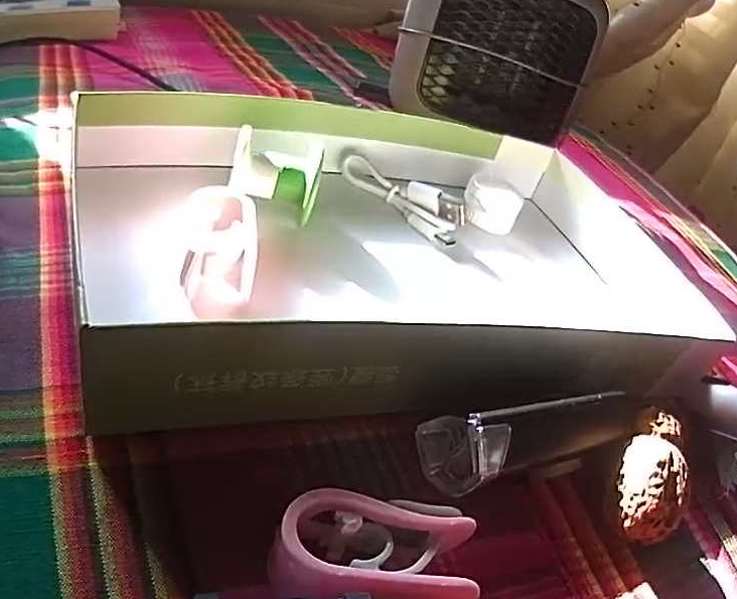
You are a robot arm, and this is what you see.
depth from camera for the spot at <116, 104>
around 227 millimetres
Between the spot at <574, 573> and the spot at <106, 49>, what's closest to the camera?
the spot at <574, 573>
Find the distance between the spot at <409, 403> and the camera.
around 173 millimetres
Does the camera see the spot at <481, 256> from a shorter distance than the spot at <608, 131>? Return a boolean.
true
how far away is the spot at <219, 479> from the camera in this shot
around 144 millimetres
